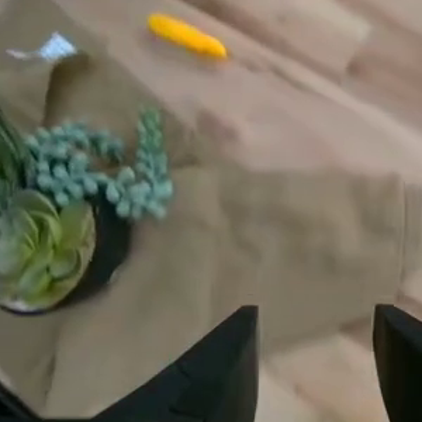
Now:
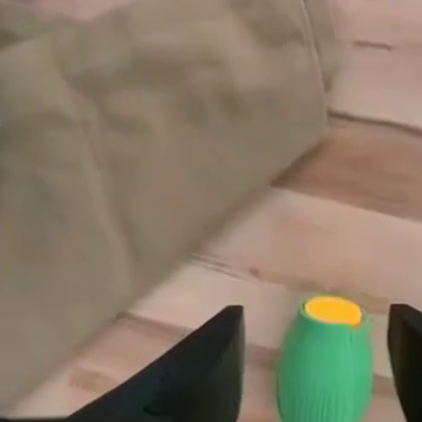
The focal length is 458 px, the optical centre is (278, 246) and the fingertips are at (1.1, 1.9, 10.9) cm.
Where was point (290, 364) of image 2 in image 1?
out of view
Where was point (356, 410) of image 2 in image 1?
out of view
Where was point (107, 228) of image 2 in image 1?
[201, 311]
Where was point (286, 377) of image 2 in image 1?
out of view
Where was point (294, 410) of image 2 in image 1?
out of view
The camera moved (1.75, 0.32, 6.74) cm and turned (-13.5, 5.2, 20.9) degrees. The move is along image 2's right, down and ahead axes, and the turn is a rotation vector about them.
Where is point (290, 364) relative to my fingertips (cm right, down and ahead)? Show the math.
In image 1: out of view, so can't triangulate
Estimated depth ~ 21.9 cm
Right of the camera = (x - centre x) * depth / focal length = (290 - 278) * 21.9 / 458 = 0.6 cm
Down from the camera = (y - centre y) * depth / focal length = (364 - 246) * 21.9 / 458 = 5.6 cm
From the fingertips = (right, down, depth) - fingertips = (0.6, 5.6, 21.9) - (1.1, 1.9, 10.9) = (-0.5, 3.7, 11.0) cm
Would closing now pinch that exact spot? no
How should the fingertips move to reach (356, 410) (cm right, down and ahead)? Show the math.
In image 1: out of view, so can't triangulate
Estimated depth ~ 21.7 cm
Right of the camera = (x - centre x) * depth / focal length = (356 - 278) * 21.7 / 458 = 3.7 cm
Down from the camera = (y - centre y) * depth / focal length = (410 - 246) * 21.7 / 458 = 7.8 cm
From the fingertips = (right, down, depth) - fingertips = (3.7, 7.8, 21.7) - (1.1, 1.9, 10.9) = (2.6, 5.9, 10.8) cm
Would closing now pinch that exact spot? no
